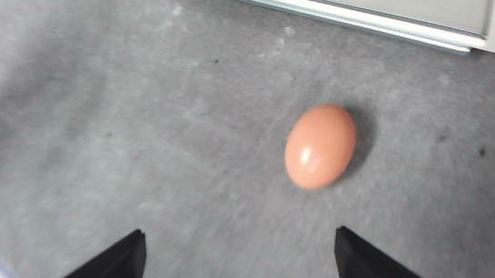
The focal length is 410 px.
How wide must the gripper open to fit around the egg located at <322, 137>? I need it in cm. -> 4.3 cm
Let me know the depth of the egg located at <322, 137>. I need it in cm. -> 26.5 cm
